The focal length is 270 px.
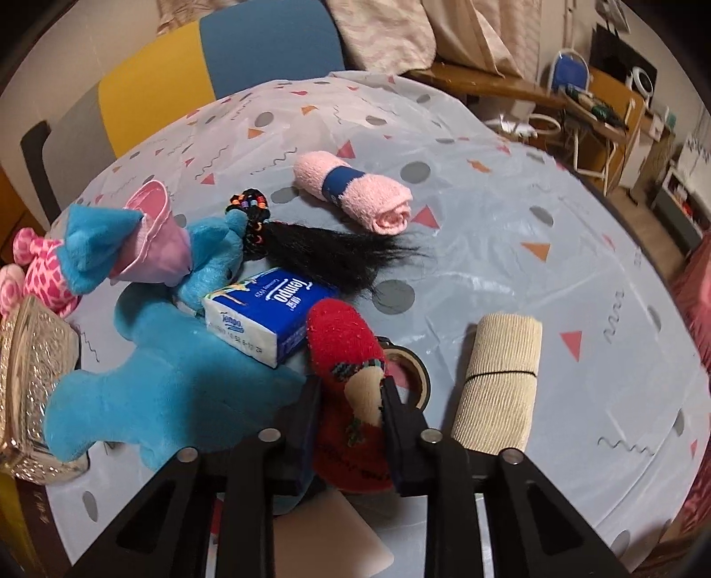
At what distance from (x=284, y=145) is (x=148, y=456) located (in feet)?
1.176

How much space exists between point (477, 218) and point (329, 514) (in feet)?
0.867

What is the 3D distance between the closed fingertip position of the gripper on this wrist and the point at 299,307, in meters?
0.051

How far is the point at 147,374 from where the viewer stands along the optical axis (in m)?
0.112

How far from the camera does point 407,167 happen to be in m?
0.250

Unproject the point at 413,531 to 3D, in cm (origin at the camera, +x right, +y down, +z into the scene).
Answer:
(3.6, 12.6, 11.5)

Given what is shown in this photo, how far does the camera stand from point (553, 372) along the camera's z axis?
5.96 inches

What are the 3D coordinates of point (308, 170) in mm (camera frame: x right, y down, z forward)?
(-39, -134, 234)

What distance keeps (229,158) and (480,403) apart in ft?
1.285

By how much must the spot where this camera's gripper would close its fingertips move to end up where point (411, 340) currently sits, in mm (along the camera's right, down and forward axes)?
(40, -16, 49)

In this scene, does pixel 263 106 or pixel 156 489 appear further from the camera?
pixel 263 106

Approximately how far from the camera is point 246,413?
112 mm

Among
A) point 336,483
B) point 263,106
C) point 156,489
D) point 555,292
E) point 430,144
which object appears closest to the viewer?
point 156,489

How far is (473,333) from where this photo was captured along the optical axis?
175mm

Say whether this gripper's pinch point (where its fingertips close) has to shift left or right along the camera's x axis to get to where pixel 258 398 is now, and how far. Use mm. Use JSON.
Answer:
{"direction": "left", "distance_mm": 43}

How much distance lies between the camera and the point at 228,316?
13.0 cm

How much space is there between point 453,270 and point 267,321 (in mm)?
146

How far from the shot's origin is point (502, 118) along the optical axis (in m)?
0.573

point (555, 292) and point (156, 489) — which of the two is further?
point (555, 292)

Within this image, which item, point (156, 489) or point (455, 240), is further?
point (455, 240)

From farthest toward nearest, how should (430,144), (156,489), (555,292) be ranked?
(430,144)
(555,292)
(156,489)

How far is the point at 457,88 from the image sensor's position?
0.462m

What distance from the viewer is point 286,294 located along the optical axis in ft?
0.509

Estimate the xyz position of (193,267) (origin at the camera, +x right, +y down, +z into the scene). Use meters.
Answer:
(-0.106, -0.029, 0.163)

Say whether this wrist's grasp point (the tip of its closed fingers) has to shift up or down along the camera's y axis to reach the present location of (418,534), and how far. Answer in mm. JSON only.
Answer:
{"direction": "down", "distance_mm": 92}

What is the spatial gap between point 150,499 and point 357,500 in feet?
0.393

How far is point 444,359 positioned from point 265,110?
16.60 inches
